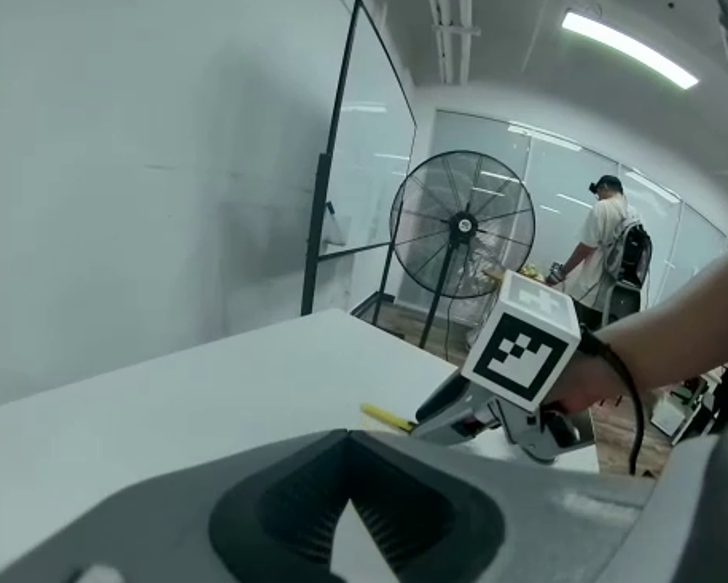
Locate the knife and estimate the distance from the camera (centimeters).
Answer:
(386,418), 27.1 centimeters

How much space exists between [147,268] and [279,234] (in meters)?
0.57

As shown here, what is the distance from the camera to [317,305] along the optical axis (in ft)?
5.04

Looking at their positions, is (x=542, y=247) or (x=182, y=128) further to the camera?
(x=542, y=247)

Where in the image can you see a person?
(612, 244)

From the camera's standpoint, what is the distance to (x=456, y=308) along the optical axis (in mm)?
2717

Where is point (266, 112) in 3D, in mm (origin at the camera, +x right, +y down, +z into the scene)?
(-334, -654, 723)

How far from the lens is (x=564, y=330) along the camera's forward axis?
14.1 cm

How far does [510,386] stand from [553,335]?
5.1cm

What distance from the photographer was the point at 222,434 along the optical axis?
0.21 m

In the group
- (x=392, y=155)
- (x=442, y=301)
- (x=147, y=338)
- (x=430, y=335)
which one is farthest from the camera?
(x=442, y=301)

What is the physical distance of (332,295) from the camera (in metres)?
1.71

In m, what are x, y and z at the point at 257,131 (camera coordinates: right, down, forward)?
(-0.359, -0.568, 0.715)

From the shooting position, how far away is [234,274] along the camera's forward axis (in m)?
0.81

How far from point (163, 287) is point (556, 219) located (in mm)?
3142

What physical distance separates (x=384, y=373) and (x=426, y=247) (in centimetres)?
105.4

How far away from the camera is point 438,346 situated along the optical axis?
2088mm

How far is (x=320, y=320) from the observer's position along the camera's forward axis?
51.8cm

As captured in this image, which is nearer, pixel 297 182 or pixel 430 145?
pixel 297 182
